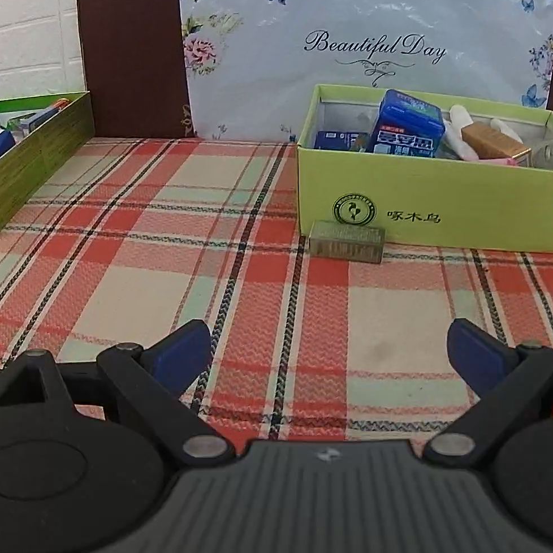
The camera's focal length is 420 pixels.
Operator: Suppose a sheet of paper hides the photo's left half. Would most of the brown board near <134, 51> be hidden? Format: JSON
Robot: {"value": "yes"}
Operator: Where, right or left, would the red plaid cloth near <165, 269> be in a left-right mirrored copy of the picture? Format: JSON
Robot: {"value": "right"}
